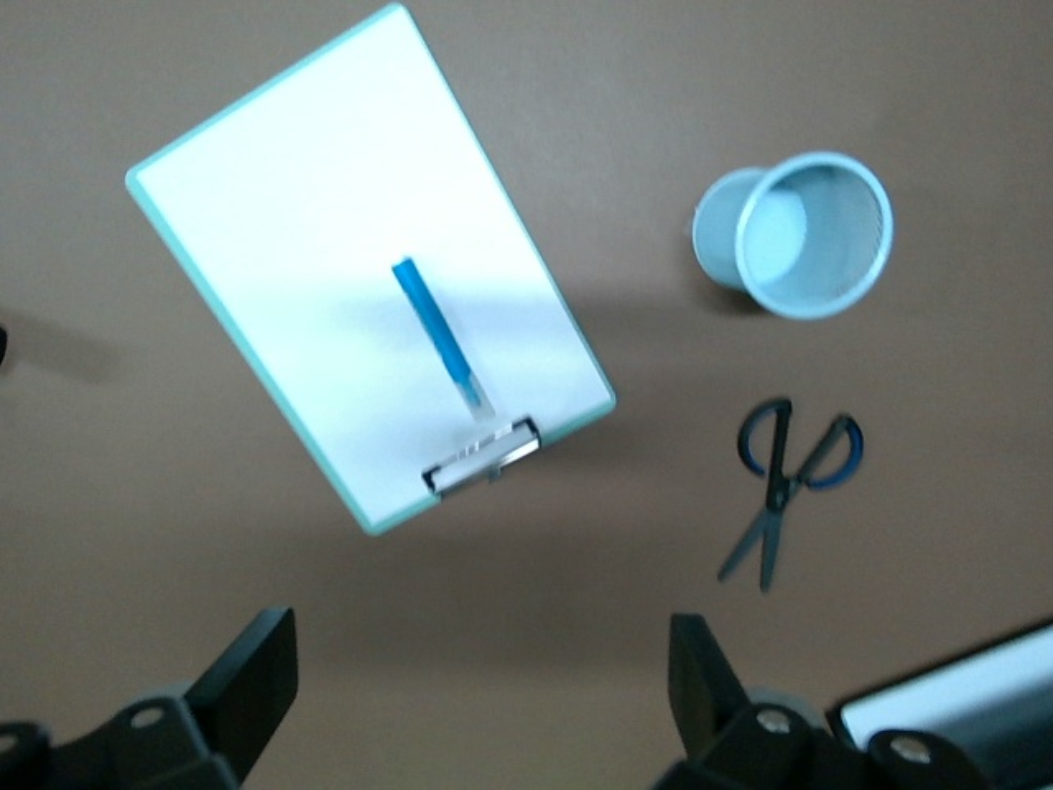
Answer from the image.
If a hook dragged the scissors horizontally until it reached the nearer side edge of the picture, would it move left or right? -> right
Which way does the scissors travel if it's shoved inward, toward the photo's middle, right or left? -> left
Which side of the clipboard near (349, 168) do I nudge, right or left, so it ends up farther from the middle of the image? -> right
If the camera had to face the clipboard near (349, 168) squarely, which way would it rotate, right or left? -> left
